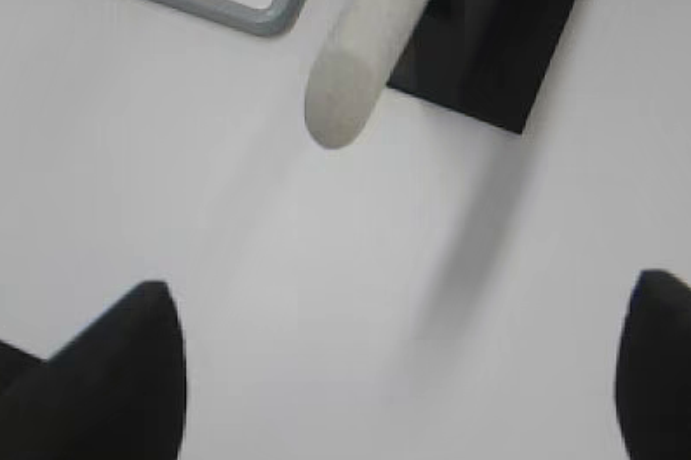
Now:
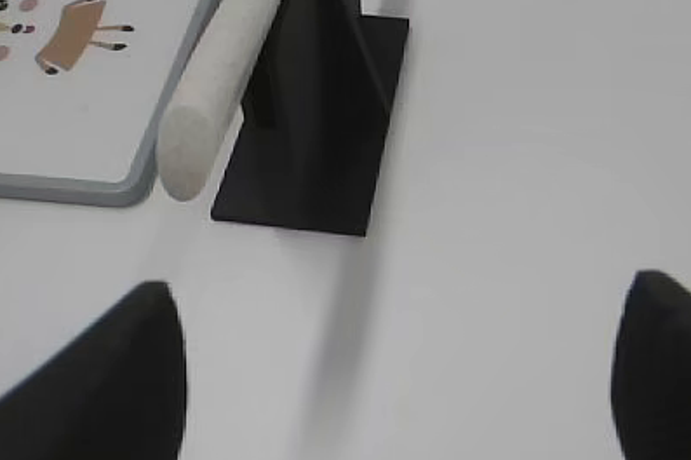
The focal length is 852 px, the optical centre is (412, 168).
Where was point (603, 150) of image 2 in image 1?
out of view
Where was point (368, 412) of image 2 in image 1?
[485, 342]
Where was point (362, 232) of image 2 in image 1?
[519, 128]
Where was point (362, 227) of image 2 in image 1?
[521, 122]
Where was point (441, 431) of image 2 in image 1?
[559, 384]
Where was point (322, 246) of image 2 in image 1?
[471, 136]
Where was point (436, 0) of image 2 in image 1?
out of view
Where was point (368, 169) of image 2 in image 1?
[541, 52]
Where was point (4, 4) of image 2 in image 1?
out of view
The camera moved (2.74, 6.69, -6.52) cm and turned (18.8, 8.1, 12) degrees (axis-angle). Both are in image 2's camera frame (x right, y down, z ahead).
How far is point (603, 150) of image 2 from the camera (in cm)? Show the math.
Match in image 1: out of view, so can't triangulate
Depth ≈ 45.2 cm
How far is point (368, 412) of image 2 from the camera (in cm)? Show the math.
Match in image 1: (485, 342)
Lens distortion: small
With the camera's turn undone = (485, 342) rotated by (-18.8, -8.1, -12) degrees = (437, 653)
Parallax in y = 653 - 412 = 241 px
Pixels from centre = 653 - 168 = 485 px
Depth = (focal length * move down - pixels from centre * move ahead) / parallax = (852 * 6.69 - 485 * (-6.52)) / 241 = (5699.88 - (-3162.2)) / 241 = 8862.08 / 241 = 36.8 cm
